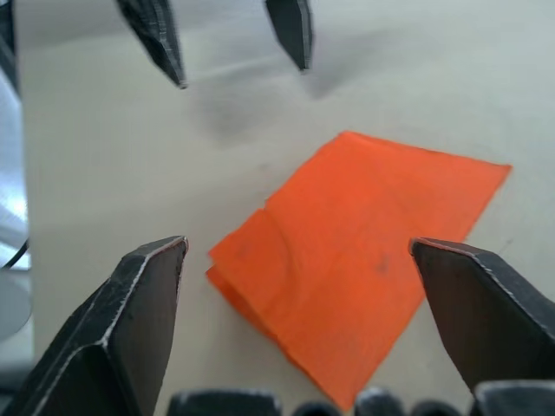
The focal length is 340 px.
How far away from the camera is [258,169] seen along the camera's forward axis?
176mm

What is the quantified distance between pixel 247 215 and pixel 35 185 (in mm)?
110

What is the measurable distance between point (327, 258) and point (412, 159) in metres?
0.074

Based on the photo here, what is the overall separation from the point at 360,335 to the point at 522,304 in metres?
0.070

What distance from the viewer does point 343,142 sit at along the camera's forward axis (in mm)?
177

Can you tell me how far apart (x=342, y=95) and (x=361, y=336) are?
0.142 metres

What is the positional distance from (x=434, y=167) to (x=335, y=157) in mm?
51

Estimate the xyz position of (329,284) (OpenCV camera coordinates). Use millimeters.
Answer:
(20, 31, 135)

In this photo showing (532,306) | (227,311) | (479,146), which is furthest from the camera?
(479,146)

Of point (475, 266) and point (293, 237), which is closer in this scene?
point (475, 266)

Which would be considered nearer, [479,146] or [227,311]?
[227,311]

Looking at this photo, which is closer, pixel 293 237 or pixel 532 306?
pixel 532 306

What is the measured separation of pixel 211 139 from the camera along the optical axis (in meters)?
0.187

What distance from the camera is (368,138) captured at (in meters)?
0.180

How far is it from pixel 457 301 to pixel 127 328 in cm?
7.1

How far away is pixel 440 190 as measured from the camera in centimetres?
16.2

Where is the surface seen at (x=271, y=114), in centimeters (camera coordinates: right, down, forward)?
(-0.3, -5.3, 19.8)

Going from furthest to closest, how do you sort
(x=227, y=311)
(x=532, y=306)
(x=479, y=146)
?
(x=479, y=146) → (x=227, y=311) → (x=532, y=306)

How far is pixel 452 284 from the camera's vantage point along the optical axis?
8.0 cm

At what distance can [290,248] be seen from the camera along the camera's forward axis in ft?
0.462

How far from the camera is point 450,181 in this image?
0.166m

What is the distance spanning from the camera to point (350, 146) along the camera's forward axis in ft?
0.575

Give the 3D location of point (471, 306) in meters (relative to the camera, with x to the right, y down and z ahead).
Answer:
(0.042, 0.022, 0.073)
